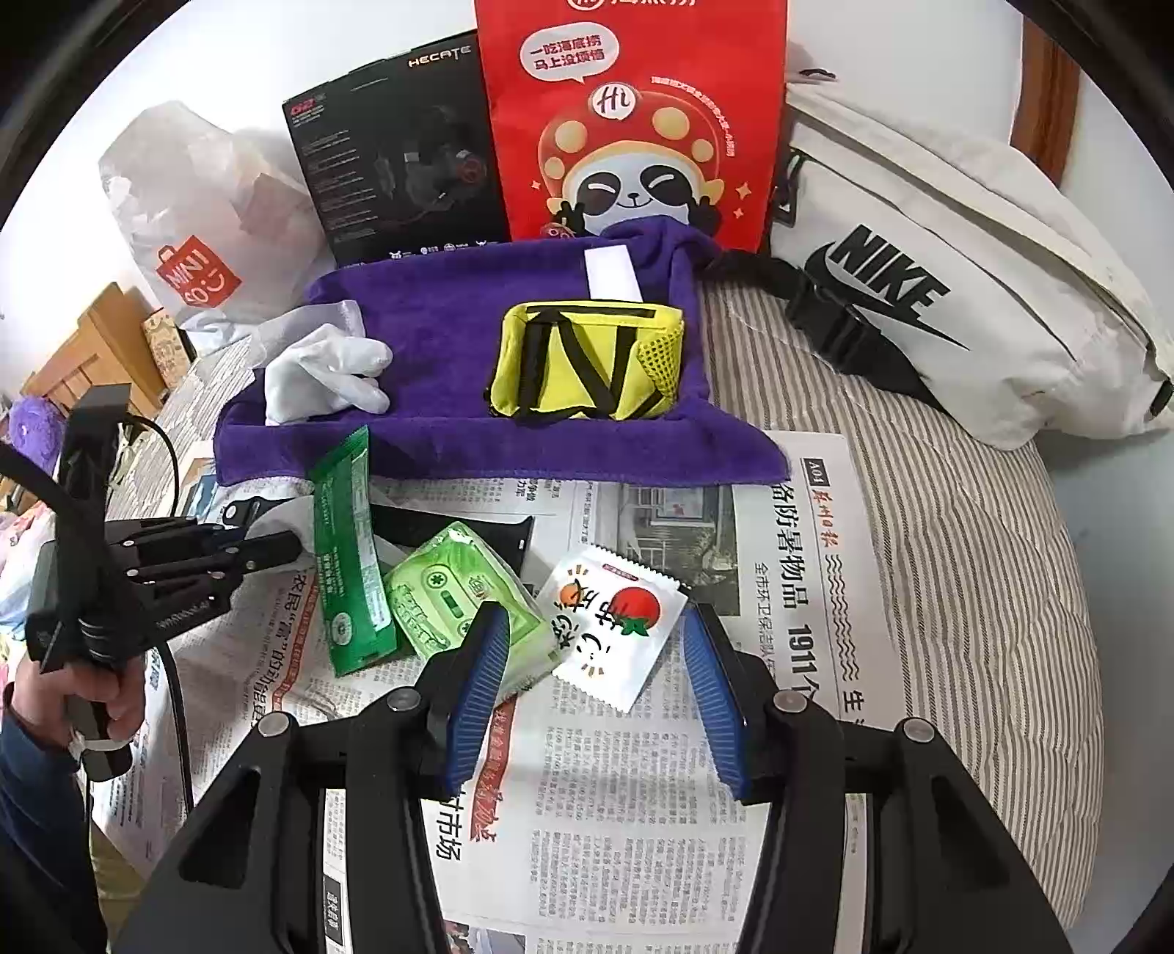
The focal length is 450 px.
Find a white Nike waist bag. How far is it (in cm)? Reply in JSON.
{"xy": [943, 240], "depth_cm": 19.2}
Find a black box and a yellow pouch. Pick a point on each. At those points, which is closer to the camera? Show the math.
Black box: pixel (393, 144), depth ≈ 28.1 cm
Yellow pouch: pixel (569, 359), depth ≈ 23.7 cm
Compare the depths: 23.7 < 28.1
Closer: yellow pouch
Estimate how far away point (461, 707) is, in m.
0.077
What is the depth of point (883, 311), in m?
0.259
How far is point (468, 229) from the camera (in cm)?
36.6
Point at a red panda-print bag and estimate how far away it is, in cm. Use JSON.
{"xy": [625, 111], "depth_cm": 25.0}
